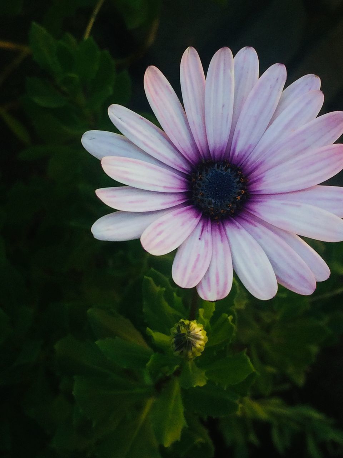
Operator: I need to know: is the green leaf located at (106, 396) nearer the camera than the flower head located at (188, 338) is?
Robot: No.
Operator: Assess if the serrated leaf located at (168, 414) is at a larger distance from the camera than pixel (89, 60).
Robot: No.
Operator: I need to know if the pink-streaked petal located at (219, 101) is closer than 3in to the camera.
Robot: No.
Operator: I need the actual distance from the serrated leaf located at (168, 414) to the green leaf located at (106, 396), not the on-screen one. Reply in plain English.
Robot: The distance is about 1.0in.
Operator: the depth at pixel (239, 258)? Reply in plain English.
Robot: Roughly 6.1in from the viewpoint.
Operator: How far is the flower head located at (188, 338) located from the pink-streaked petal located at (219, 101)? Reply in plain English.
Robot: Roughly 2.2in in a straight line.
